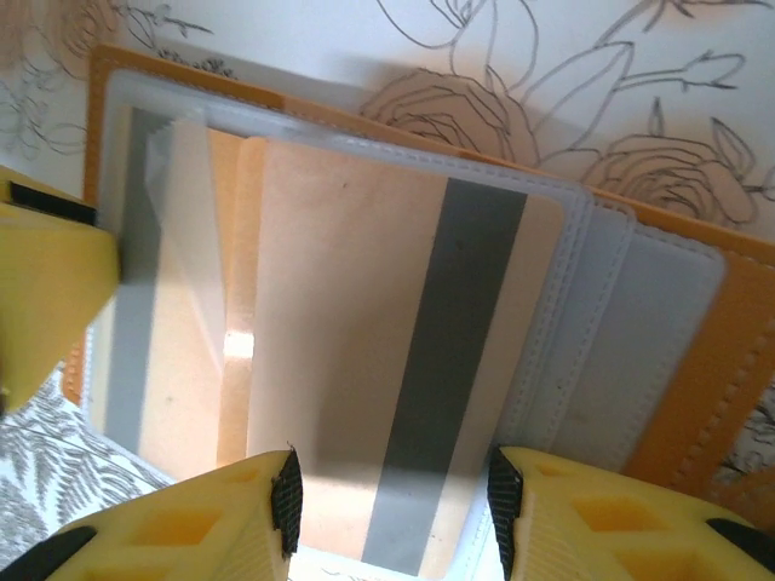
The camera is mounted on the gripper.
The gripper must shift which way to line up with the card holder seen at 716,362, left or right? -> right
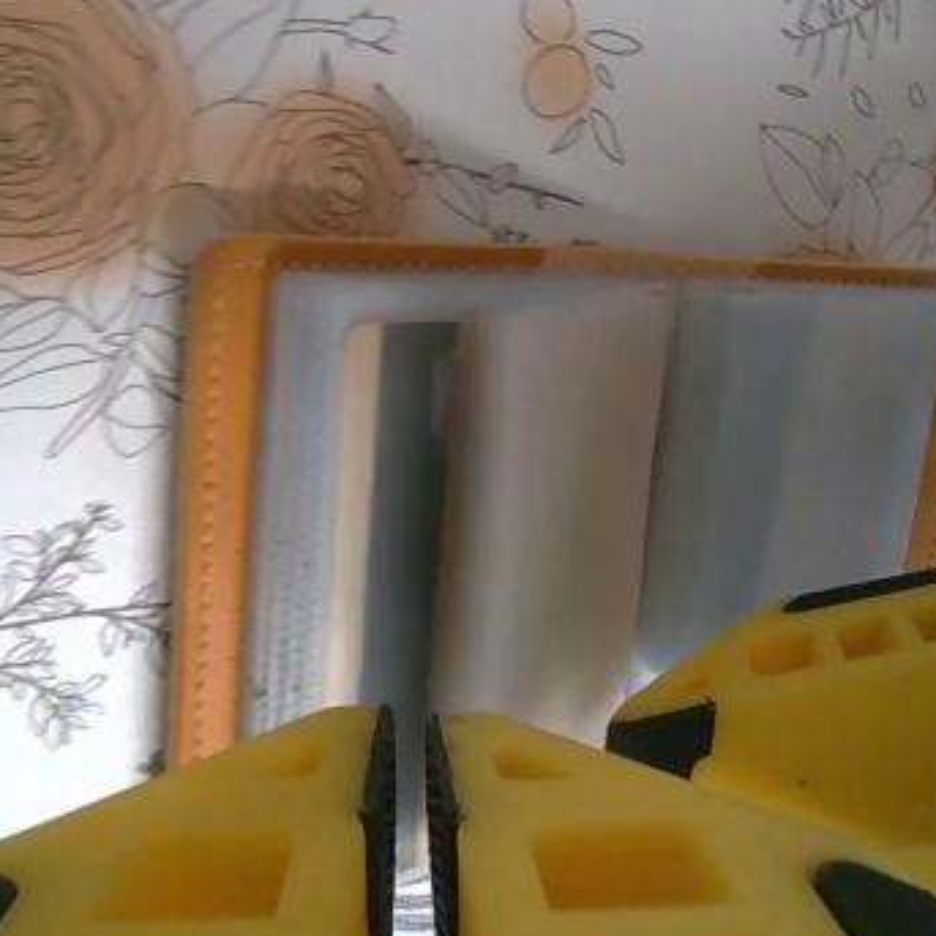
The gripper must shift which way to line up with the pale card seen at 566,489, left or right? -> right
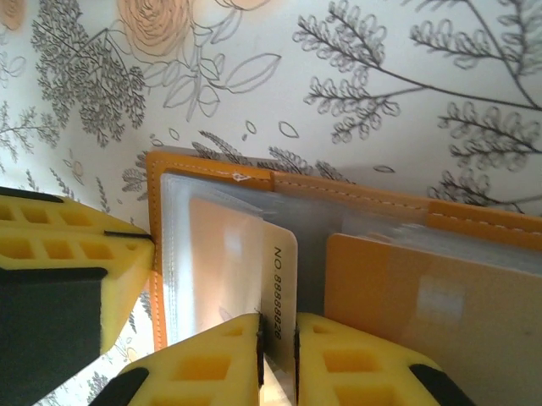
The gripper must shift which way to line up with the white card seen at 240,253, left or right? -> left
